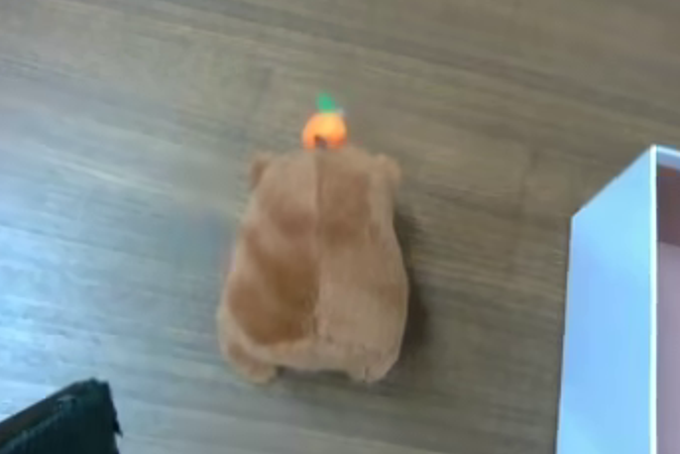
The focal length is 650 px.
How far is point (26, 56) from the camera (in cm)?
35.1
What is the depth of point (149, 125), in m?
0.35
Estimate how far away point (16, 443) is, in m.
0.07
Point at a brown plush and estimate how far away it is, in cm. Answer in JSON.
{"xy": [314, 306], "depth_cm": 24.8}
